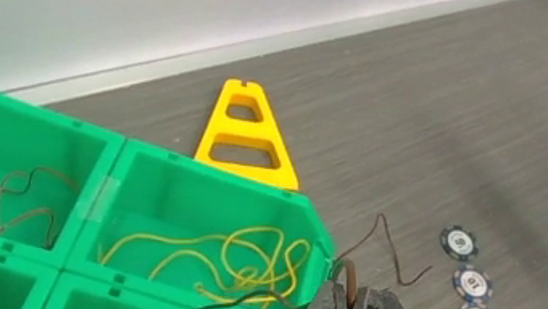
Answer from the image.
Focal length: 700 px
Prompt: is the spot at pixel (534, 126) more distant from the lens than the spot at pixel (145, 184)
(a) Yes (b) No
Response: (a) Yes

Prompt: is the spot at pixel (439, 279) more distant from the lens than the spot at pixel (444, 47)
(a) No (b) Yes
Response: (a) No

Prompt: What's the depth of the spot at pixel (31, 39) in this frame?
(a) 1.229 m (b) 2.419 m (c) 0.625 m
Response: (c) 0.625 m

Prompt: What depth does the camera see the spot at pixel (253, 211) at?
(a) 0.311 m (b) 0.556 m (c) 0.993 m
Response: (b) 0.556 m

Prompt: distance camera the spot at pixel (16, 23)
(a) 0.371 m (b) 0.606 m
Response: (b) 0.606 m

